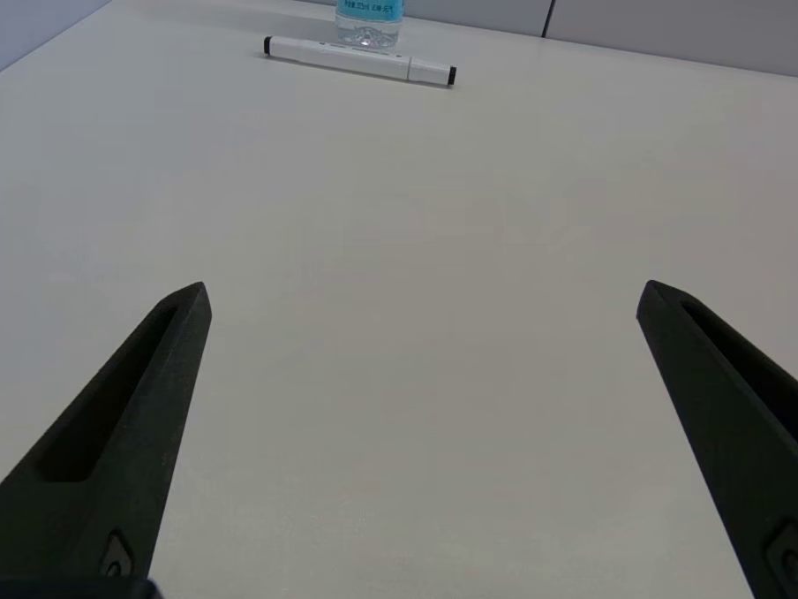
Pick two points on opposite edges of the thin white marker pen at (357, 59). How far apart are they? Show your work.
True size ≈ 15.3 cm
Endpoints: (264, 44), (455, 76)
Size in the image = sqrt((455 - 264)^2 + (76 - 44)^2) = 194 px
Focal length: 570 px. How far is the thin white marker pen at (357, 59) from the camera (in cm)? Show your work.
Depth = focal length * true size / size in the image = 570 * 15.3 / 194 = 45.0 cm
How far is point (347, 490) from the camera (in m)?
0.19
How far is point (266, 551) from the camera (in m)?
0.17
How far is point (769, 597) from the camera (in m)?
0.08
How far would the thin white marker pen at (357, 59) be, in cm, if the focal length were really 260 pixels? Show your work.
Depth = focal length * true size / size in the image = 260 * 15.3 / 194 = 20.5 cm
